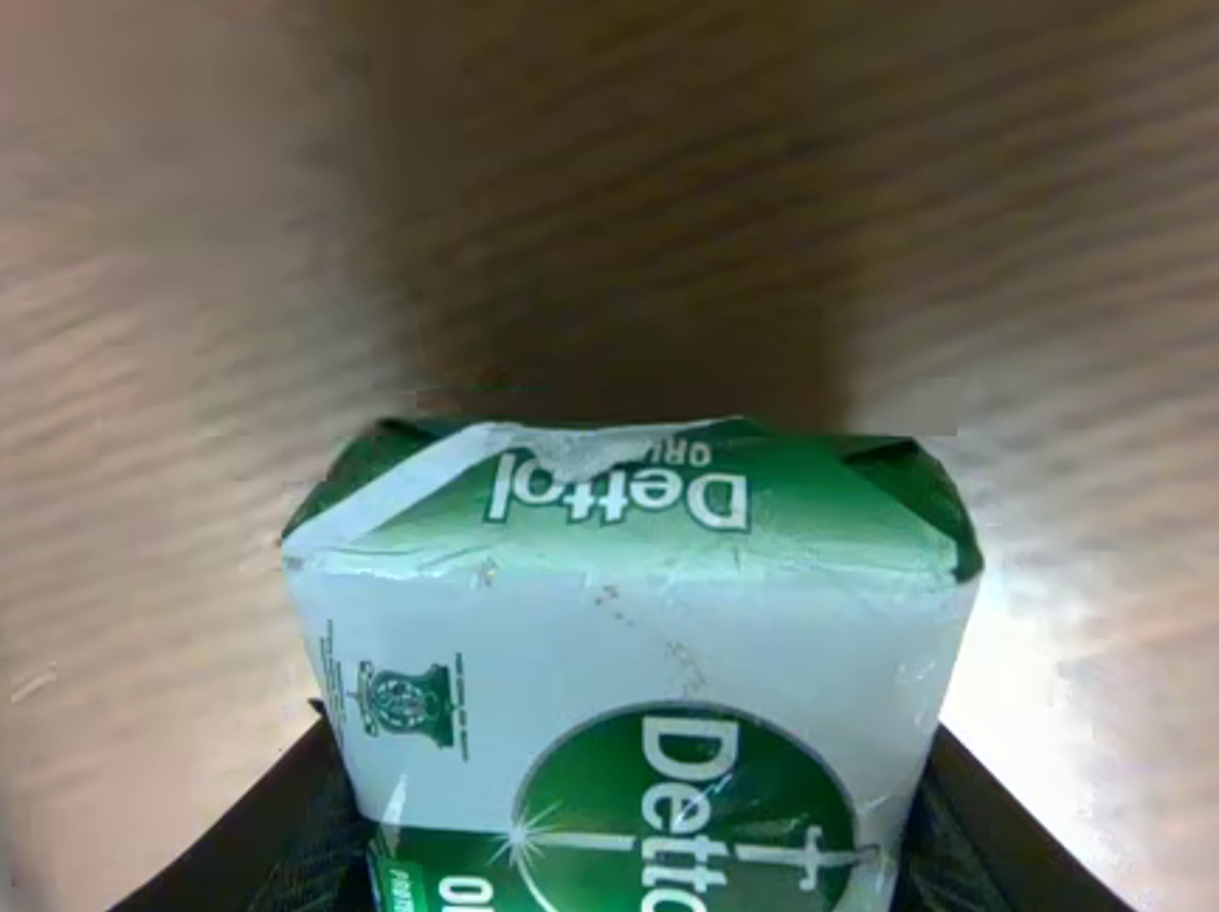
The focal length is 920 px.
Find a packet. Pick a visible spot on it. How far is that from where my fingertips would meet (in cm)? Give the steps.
Where the fingertips would meet: at (631, 779), depth ~ 9.5 cm
Packet: at (643, 674), depth ~ 6.8 cm
Ahead = object depth - fingertip depth = 6.8 - 9.5 = -2.7 cm
Right of the fingertips ~ 0.1 cm
Down from the fingertips ~ -1.8 cm
Distance = sqrt(ahead**2 + right**2 + down**2) = sqrt((-2.7)**2 + 0.1**2 + (-1.8)**2) = 3.2 cm
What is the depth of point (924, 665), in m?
0.067
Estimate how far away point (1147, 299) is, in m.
0.097
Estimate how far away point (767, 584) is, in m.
0.065
